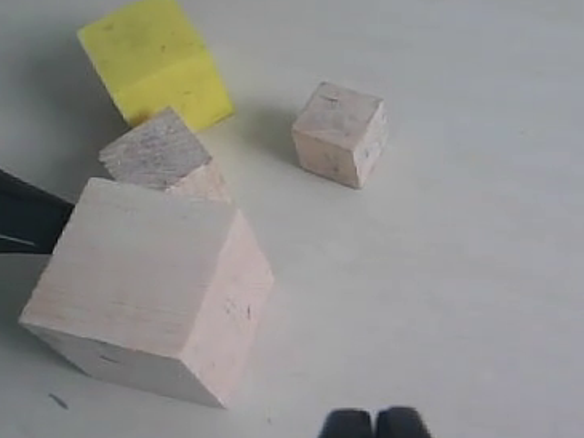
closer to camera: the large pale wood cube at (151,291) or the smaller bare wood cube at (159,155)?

the large pale wood cube

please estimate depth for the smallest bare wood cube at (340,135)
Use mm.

435mm

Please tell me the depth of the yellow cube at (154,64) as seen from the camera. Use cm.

44.9cm

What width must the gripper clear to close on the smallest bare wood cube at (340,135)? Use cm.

5.5cm

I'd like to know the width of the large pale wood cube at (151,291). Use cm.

10.6cm

